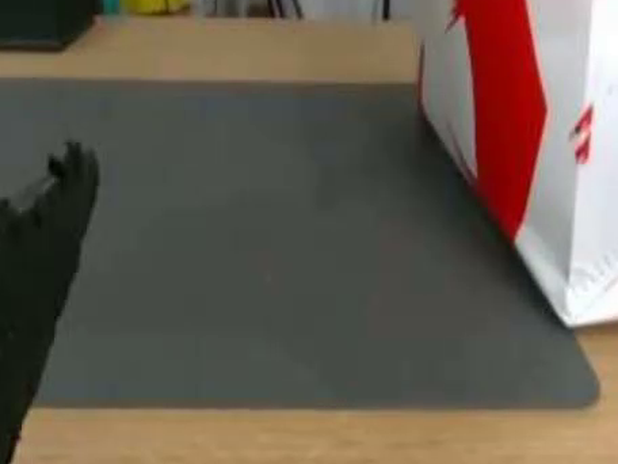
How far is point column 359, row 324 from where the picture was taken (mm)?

349

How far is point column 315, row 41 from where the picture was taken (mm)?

767

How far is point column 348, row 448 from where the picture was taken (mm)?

286

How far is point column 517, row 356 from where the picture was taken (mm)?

331

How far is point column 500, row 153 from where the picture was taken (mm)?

362

